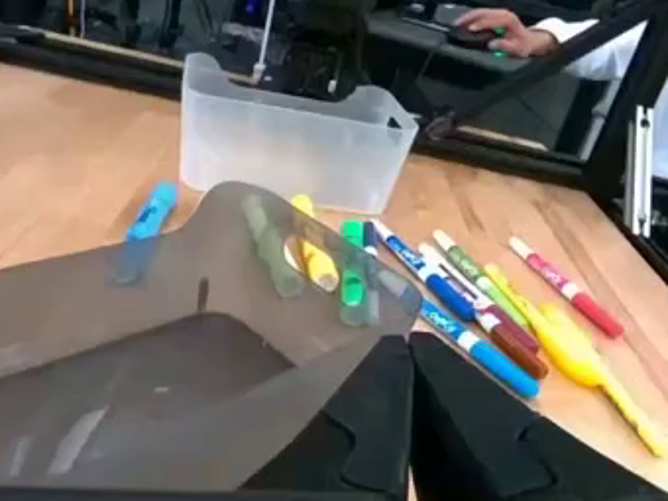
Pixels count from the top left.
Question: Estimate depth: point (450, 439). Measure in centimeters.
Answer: 7.2 centimeters

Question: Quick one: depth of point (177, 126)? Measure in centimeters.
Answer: 63.9 centimeters

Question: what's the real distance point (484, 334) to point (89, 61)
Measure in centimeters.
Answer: 52.7 centimeters

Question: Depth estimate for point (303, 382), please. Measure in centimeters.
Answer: 25.4 centimeters

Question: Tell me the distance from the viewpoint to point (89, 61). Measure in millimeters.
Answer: 695 millimeters

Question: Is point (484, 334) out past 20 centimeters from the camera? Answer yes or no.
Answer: yes

